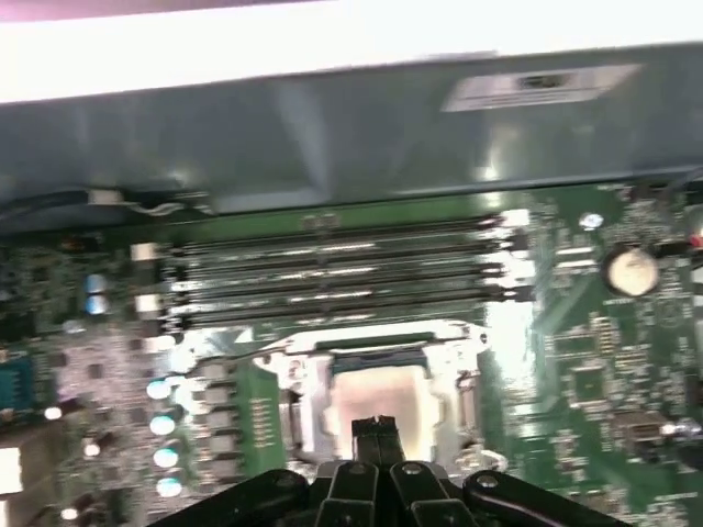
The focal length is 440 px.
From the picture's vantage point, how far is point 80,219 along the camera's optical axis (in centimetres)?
17.1

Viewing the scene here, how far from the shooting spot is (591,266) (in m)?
0.190

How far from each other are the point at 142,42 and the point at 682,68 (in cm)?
8.9

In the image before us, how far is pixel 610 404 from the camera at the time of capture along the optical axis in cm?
19.1

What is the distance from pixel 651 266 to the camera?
185 mm

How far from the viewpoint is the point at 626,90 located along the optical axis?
0.281 feet

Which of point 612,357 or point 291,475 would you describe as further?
point 612,357

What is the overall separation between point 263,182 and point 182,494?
0.140m

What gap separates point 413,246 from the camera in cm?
18.7

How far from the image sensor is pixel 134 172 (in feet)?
0.410

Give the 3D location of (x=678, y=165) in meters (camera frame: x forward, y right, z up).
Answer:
(0.179, 0.137, 0.043)

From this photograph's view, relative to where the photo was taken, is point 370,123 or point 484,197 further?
point 484,197

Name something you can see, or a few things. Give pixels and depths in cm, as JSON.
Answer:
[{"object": "case wall", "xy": [352, 131], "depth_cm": 9.7}, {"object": "cpu", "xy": [378, 397], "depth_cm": 18.1}]

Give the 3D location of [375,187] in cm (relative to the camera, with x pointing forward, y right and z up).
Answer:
(16.6, 1.0, 3.1)

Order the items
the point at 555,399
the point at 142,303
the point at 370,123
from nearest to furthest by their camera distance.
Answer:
the point at 370,123 < the point at 142,303 < the point at 555,399

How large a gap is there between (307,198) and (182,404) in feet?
0.340

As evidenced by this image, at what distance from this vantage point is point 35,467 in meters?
0.169

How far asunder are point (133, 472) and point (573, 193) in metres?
0.228
